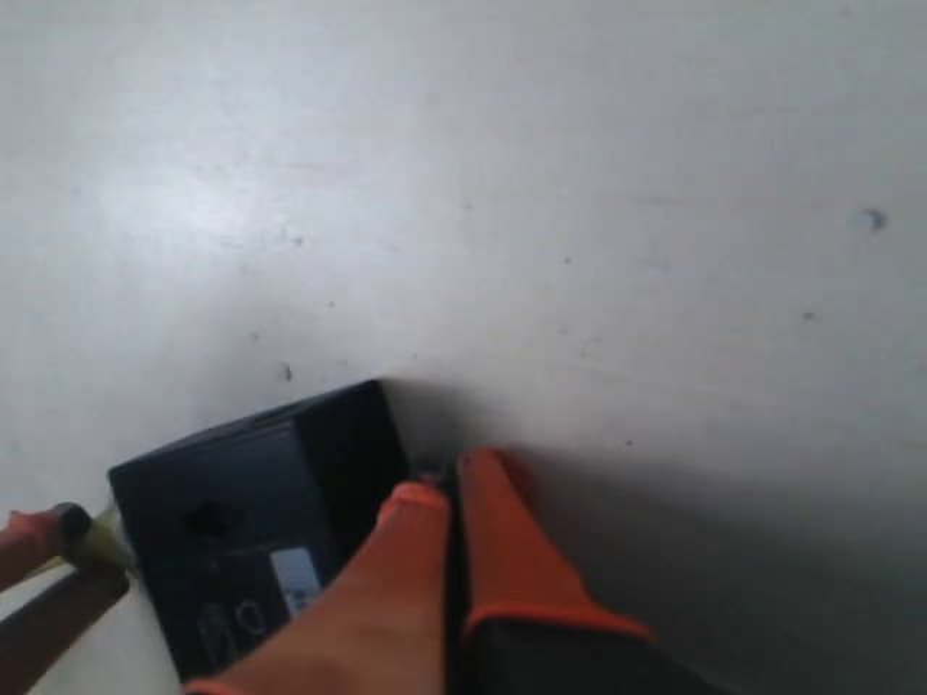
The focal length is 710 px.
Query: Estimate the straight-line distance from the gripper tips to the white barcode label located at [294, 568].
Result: Approximately 28 millimeters
